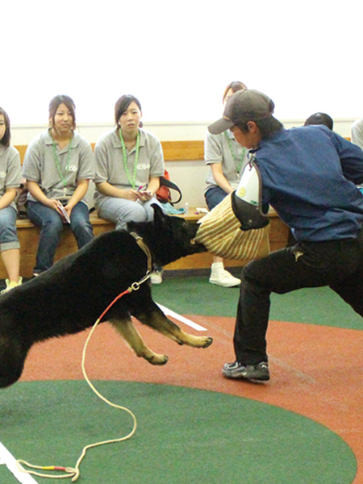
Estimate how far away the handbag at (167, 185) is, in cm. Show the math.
Opposite edges: (166, 169), (166, 203)
Physical span ≈ 33.4 cm
Span in the image = 203 - 169 = 34 px
Focal length ≈ 740 px
Depth = focal length · physical span / span in the image = 740 · 33.4 / 34 = 726.9 cm
